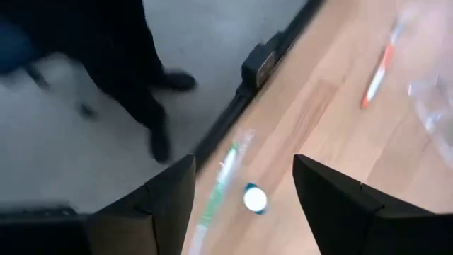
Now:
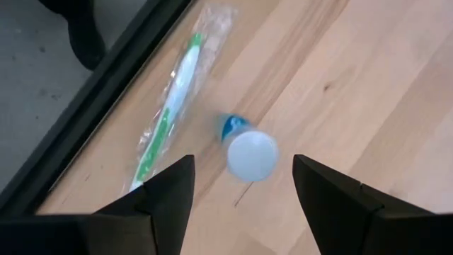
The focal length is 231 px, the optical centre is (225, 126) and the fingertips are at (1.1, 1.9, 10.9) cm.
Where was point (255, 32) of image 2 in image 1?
[266, 140]
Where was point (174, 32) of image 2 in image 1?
[223, 141]
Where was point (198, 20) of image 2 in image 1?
[235, 136]
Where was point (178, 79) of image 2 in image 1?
[225, 167]
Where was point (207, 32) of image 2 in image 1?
[240, 142]
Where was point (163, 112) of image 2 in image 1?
[217, 185]
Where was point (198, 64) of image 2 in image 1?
[235, 158]
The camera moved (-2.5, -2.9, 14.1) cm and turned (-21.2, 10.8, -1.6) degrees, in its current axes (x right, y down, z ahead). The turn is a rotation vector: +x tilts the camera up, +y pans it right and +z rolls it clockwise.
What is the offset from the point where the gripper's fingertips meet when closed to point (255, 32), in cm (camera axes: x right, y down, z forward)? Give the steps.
Same point in image 1: (266, 140)
Lens distortion: small
Without the rotation = (266, 140) rotated by (21.2, -10.8, 1.6) degrees = (223, 53)
Disparity in x = 223 - 255 = -32 px
Pixels from centre = 223 - 225 = -2 px
Depth = (focal length * move right - pixels from centre * move ahead) / disparity = (231 * (-2.5) - (-2) * 14.1) / (-32) = (-577.5 - (-28.2)) / (-32) = -549.3 / (-32) = 17.2 cm
Right of the camera = (x - centre x) * depth / focal length = (255 - 225) * 17.2 / 231 = 2.2 cm
Down from the camera = (y - centre y) * depth / focal length = (32 - 126) * 17.2 / 231 = -7.0 cm
From the fingertips = (right, down, depth) - fingertips = (2.2, -7.0, 17.2) - (1.1, 1.9, 10.9) = (1.1, -8.9, 6.3) cm
Between the fingers? no
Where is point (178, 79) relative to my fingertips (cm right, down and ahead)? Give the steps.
Same point in image 1: (225, 167)
Lens distortion: small
Without the rotation = (225, 167) rotated by (21.2, -10.8, 1.6) degrees = (180, 80)
Disparity in x = 180 - 178 = 2 px, too small to triangulate
Depth: about 17.4 cm
Right of the camera = (x - centre x) * depth / focal length = (178 - 225) * 17.4 / 231 = -3.5 cm
Down from the camera = (y - centre y) * depth / focal length = (79 - 126) * 17.4 / 231 = -3.5 cm
From the fingertips = (right, down, depth) - fingertips = (-3.5, -3.5, 17.4) - (1.1, 1.9, 10.9) = (-4.6, -5.4, 6.5) cm
Between the fingers? no
